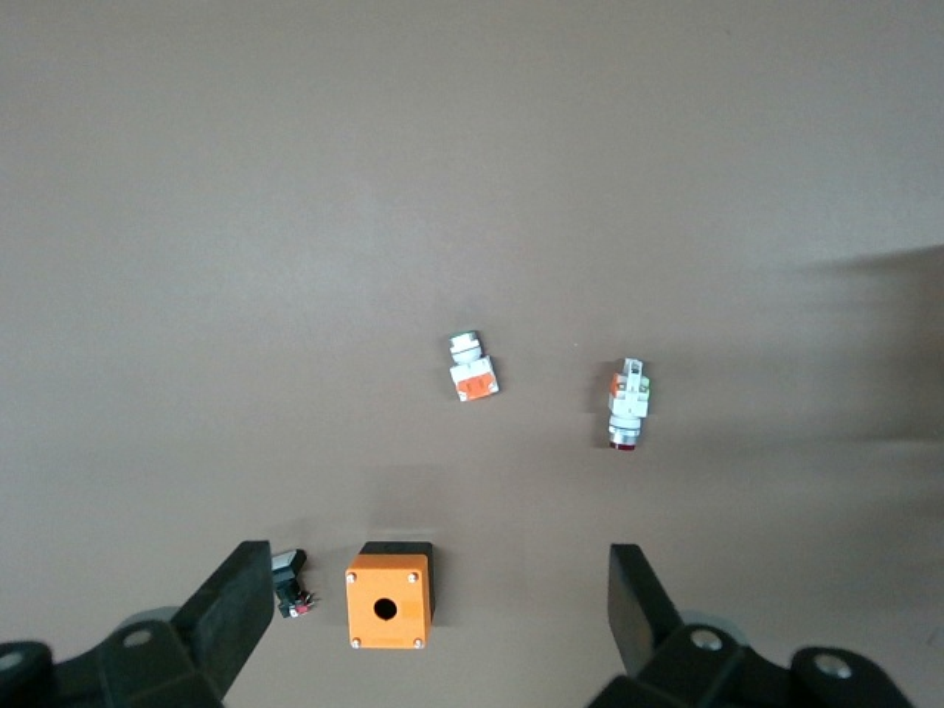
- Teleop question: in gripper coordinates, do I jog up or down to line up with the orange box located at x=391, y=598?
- Down.
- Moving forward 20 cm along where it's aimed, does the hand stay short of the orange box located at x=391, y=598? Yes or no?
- Yes.
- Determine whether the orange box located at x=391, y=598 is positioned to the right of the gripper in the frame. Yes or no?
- No.
